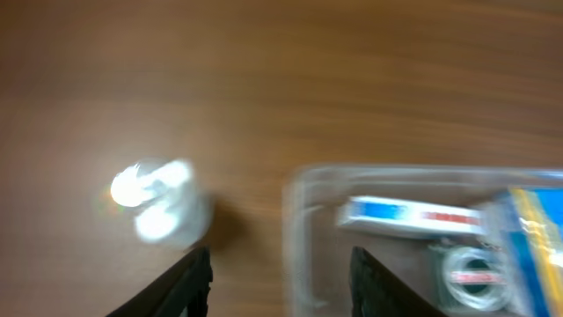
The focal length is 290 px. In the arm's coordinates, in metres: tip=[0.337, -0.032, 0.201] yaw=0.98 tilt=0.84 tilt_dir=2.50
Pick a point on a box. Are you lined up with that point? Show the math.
Box: at (409, 214)
Going straight down, the gripper lands at: (268, 270)
Offset right in the picture ≈ 0.130 m
Offset up in the picture ≈ 0.050 m
Picture right, in the arm's axes = (cos(yaw), sin(yaw)) = (cos(0.98), sin(0.98)) = (0.557, 0.830)
Picture up, in the arm's axes = (-sin(yaw), cos(yaw)) = (-0.830, 0.557)
Move = offset right × picture right + offset up × picture up = 0.130 × (0.557, 0.830) + 0.050 × (-0.830, 0.557) = (0.031, 0.136) m
Goal = tip + move = (0.337, -0.032) + (0.031, 0.136) = (0.368, 0.104) m
Length of the move = √(0.031² + 0.136²) = 0.139 m
Lined up (within 0.02 m)? 0.139 ≥ 0.02, so no
